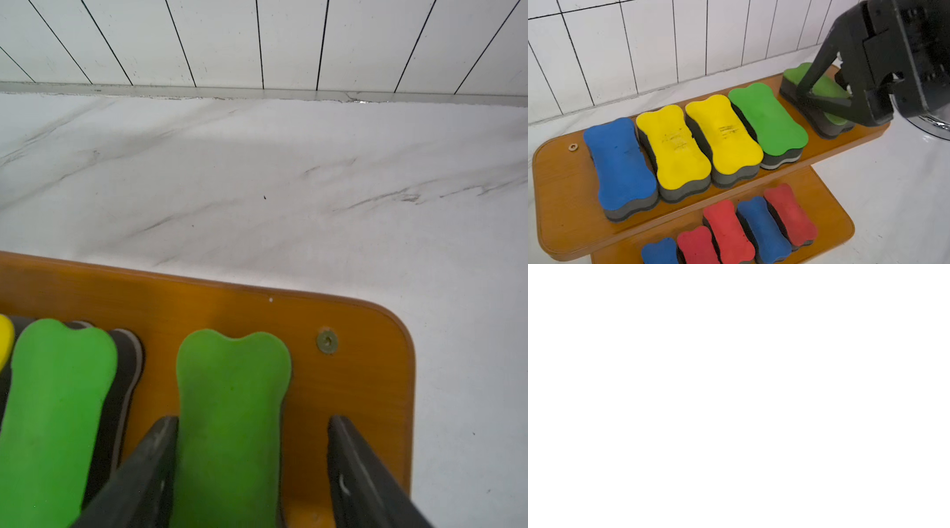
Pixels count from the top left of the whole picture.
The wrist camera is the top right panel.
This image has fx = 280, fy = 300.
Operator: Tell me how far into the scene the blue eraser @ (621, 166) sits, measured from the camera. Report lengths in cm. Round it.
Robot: 18 centimeters.
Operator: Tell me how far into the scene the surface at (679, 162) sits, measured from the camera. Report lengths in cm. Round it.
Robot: 19 centimeters.
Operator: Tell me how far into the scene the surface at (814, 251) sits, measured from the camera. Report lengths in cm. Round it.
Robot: 32 centimeters.
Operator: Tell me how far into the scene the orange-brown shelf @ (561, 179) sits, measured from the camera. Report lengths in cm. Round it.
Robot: 18 centimeters.
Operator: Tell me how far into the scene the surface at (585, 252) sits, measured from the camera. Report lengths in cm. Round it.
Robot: 16 centimeters.
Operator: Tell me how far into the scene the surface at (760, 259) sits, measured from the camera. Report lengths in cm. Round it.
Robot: 29 centimeters.
